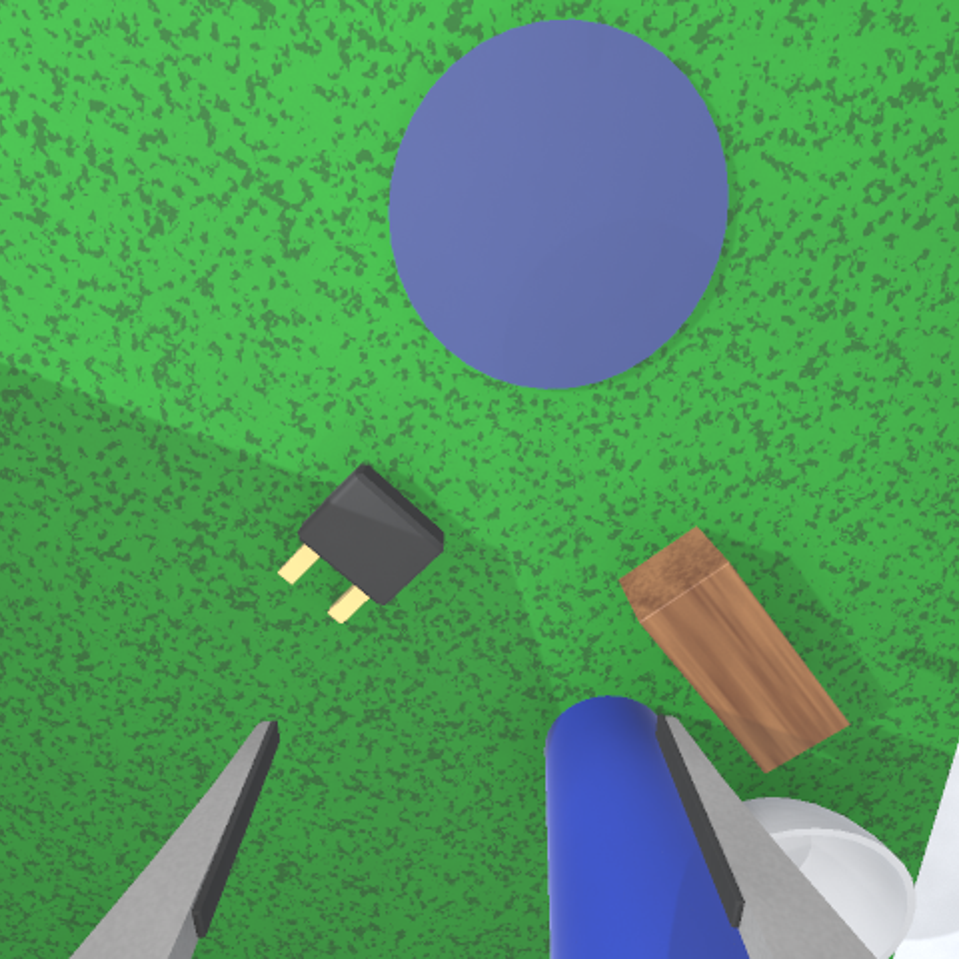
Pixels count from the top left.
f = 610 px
- In the photo, does the charger appear to the left of the hand? Answer yes or no.
= Yes.
- How far must the fingertips go to be at the coaster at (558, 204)? Report lengths in m. Digits only.
= 0.140
- Is the cup to the gripper's left or to its right?
= right
- What would it take, sideways and vertically, for the arm to point at the surface at (2, 26)? Report lengths in m. Digits only. Count right and down as positive.
= [-0.123, -0.145]
- Robot, how far are your fingertips from the block? Report lengths in m. Digits only.
= 0.109
- vertical offset, wrist-cam image, gripper line to the cup
Report lengths in m. Digits only. Use signs: + is down.
= 0.063
- What's the approach distance from the fingertips to the charger? Report lengths in m. Digits only.
= 0.080
- If the end effector should aim straight at the surface at (550, 384), what in-plane move is needed? Report lengths in m. Digits only. Positive means right and down.
= [0.026, -0.051]
